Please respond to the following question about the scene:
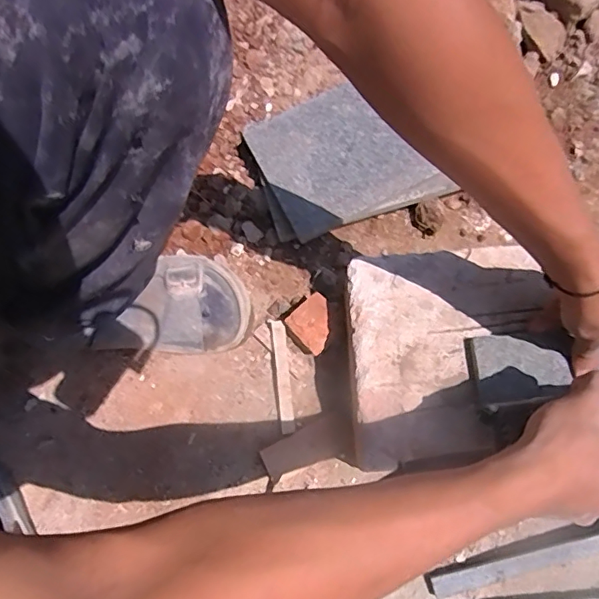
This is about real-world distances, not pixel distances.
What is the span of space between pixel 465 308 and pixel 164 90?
342 millimetres

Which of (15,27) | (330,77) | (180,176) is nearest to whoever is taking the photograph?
(15,27)

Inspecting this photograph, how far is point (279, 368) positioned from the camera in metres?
0.538

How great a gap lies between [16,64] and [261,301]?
41.9 centimetres

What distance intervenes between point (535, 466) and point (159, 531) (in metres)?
0.207

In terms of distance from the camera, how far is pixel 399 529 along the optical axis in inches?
9.85

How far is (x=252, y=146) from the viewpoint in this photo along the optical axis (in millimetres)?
601

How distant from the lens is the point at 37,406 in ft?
1.814

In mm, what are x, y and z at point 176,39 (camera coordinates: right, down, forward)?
(-47, -101, 202)

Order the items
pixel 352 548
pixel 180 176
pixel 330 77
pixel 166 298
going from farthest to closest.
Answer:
pixel 330 77 → pixel 166 298 → pixel 180 176 → pixel 352 548

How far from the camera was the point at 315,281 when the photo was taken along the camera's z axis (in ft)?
1.894

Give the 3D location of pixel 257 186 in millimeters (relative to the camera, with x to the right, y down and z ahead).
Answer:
(-50, -136, 623)

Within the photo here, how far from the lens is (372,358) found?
0.451 metres

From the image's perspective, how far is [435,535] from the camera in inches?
9.98

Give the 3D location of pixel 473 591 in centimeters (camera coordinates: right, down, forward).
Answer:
(16.6, 27.9, 46.6)

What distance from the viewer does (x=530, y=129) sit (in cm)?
26.8

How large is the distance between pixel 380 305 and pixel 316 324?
0.276ft

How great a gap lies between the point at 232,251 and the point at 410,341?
0.253 metres

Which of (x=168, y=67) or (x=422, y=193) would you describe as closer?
(x=168, y=67)

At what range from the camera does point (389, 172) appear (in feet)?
1.899

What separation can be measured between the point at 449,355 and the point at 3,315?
1.331 feet

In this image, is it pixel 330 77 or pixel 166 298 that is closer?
pixel 166 298

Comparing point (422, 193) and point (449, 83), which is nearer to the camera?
point (449, 83)
